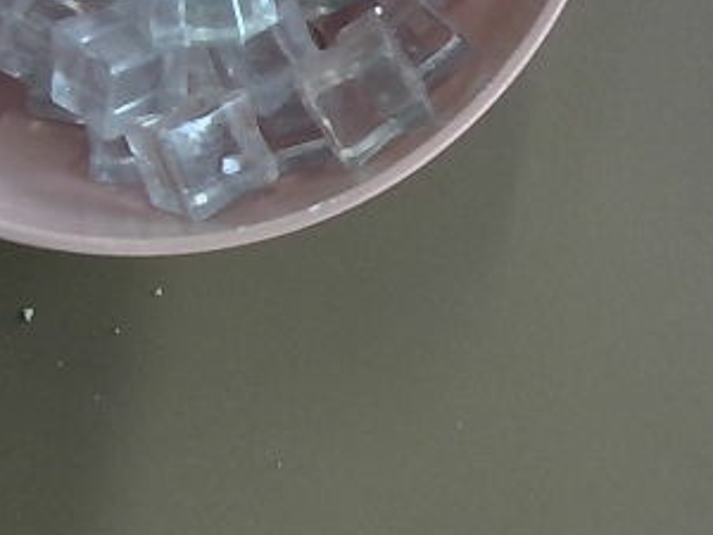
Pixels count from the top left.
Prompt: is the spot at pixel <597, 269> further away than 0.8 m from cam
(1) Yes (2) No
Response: 2

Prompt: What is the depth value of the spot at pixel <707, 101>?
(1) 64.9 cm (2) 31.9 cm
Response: 2

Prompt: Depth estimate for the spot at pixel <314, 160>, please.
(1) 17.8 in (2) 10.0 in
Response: 2

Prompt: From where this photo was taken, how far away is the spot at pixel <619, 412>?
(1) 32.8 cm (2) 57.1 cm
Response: 1

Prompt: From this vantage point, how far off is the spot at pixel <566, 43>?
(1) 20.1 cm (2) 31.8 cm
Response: 2

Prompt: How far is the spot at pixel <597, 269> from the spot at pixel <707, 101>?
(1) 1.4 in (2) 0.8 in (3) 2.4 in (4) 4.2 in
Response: 3

